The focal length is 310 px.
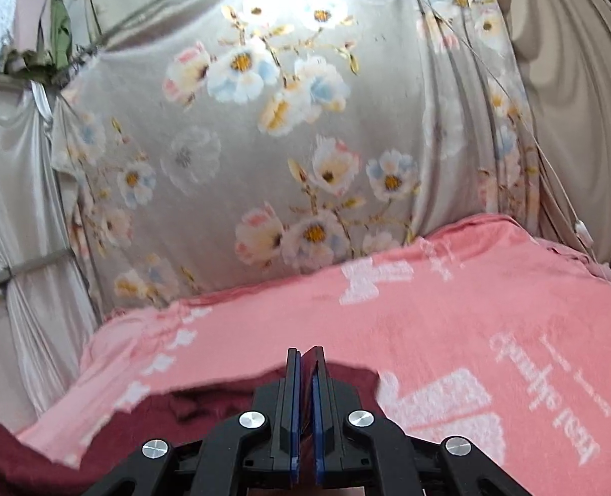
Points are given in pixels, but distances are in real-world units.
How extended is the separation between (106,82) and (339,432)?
4.157 feet

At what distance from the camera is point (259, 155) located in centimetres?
92.0

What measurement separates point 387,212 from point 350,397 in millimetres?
962

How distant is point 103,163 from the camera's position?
94.1 centimetres

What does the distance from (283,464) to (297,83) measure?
98.6 cm

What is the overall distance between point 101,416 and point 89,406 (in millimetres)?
103

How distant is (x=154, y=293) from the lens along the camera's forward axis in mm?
1120

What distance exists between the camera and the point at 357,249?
1.061 metres

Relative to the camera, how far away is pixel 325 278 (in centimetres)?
101.3

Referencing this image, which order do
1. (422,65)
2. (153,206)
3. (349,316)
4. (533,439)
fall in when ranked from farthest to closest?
(153,206) → (422,65) → (349,316) → (533,439)

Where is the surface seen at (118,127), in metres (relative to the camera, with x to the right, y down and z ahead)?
(-0.650, -0.444, 0.899)

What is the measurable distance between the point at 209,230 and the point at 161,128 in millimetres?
388

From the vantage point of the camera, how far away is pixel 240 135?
0.900m

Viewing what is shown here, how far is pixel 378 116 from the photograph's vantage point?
901 mm

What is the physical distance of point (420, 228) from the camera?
0.986 meters

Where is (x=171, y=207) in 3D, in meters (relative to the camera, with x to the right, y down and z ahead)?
(-0.450, -0.143, 0.979)

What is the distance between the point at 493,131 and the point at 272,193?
29.30 inches

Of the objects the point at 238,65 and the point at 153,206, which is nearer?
the point at 238,65

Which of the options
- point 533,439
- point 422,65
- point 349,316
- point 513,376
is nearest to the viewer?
point 533,439

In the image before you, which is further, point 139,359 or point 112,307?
point 112,307

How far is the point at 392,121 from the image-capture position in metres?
0.902

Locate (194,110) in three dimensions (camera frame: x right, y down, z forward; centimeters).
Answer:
(-34.4, -44.2, 87.4)
